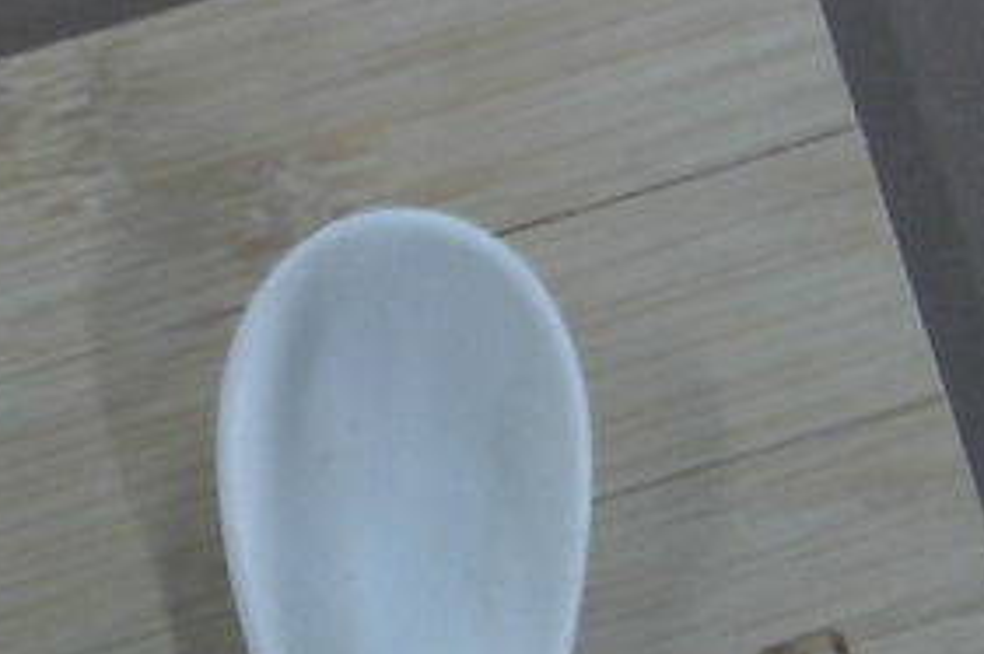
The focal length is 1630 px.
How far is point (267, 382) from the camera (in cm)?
16.2
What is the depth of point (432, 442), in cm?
16.3
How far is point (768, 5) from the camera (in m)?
0.179
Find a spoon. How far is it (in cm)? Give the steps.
Position in the image: (400, 400)
Endpoints: (250, 647), (569, 647)
Size in pixels = 569 - 250 = 319 px
True size ≈ 3.2 cm
Distance from the camera = focal length · true size / size in pixels = 1630 · 3.2 / 319 = 16.4 cm
